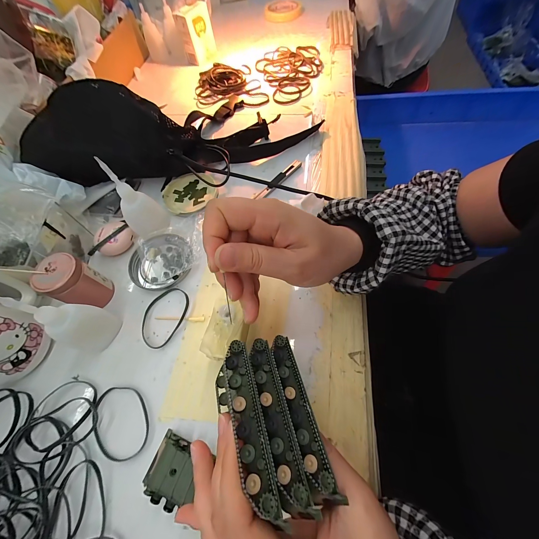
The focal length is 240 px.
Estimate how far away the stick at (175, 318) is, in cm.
27.4
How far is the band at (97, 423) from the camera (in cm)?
23.1
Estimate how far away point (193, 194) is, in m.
0.352
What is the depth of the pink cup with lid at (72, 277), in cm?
26.8
